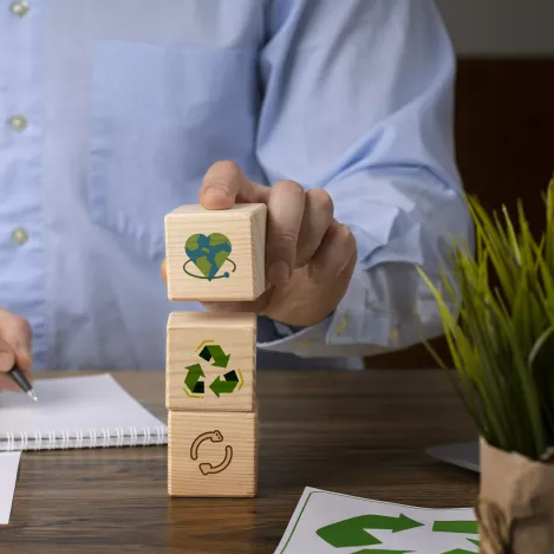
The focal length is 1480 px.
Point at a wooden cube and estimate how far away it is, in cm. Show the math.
Position in the image: (216, 253)
Edge pixels: (167, 264), (265, 242)
Span in pixels = sqrt((265 - 167)^2 + (264 - 242)^2) = 100 px
True span: about 5.3 cm
Depth = focal length * true span / span in pixels = 1480 * 5.3 / 100 = 78.4 cm
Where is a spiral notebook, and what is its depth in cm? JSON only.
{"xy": [50, 418], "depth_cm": 91.8}
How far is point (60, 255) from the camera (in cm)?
116.5
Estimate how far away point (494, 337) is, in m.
0.647
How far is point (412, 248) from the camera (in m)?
1.016
